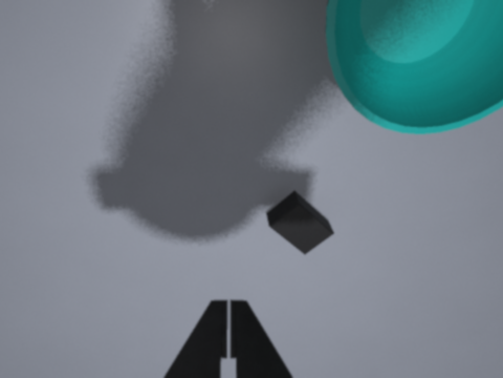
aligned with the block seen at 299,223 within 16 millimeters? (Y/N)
N
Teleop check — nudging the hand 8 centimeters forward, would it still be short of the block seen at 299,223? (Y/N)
N
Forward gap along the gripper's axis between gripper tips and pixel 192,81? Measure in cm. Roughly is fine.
7 centimeters from the fingertips.
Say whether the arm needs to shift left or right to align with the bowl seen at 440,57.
From what I can see, right.
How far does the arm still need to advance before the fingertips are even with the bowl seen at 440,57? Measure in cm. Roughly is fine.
Estimated 7 centimeters.
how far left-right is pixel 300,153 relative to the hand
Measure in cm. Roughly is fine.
Something like 4 centimeters right.
